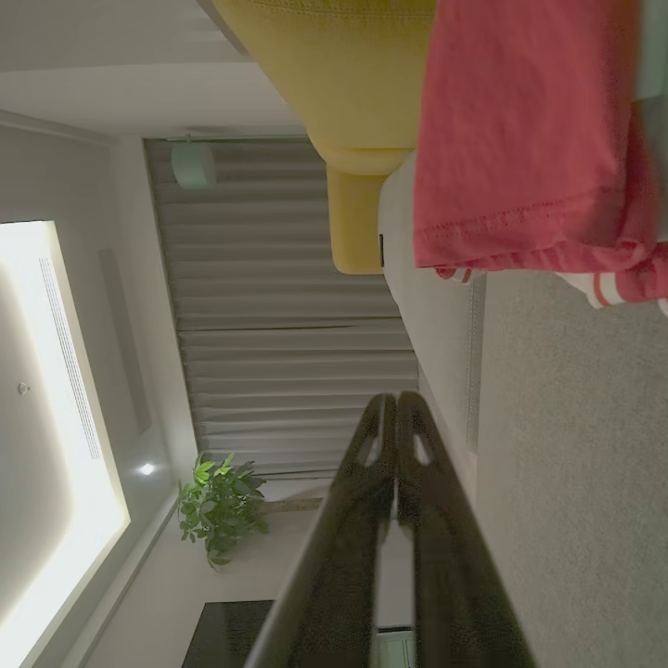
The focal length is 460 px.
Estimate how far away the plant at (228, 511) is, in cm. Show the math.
Physical size: about 57.4 cm
Opposite edges: (182, 514), (258, 510)
Apparent size = sqrt((258 - 182)^2 + (514 - 510)^2) = 76 px
Distance = focal length * physical size / apparent size = 460 * 57.4 / 76 = 347.4 cm
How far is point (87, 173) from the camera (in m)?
3.152
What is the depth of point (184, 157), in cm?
315.6
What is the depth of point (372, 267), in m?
3.075
